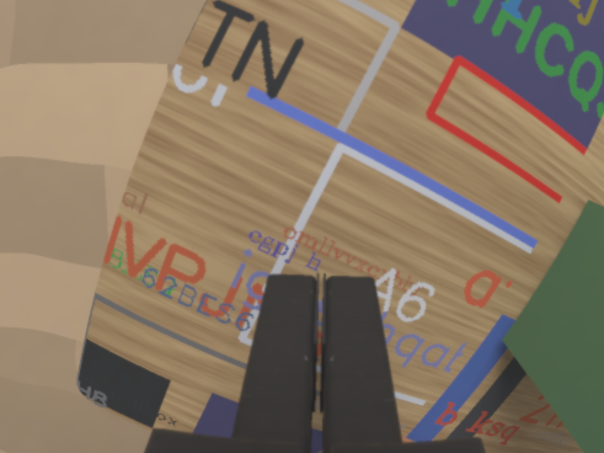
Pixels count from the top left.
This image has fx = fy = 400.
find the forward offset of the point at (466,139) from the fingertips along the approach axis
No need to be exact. 2 centimeters
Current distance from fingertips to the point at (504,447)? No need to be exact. 11 centimeters
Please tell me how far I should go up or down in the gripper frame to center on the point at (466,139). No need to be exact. 4 centimeters up
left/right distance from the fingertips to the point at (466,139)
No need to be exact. 4 centimeters to the right
